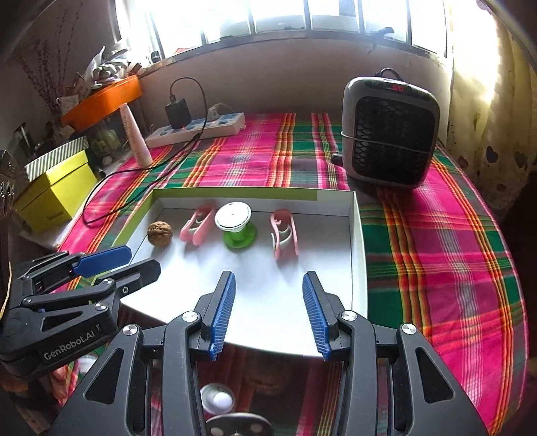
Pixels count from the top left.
Prompt: Suppose the robot picks up the matching pink clip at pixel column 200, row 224, then the grey heater. Which way does its hand move between the picks, left or right?
Response: right

Prompt: Suppose the lens faces north horizontally: is the grey heater more to the east or west of the image centre?
Response: east

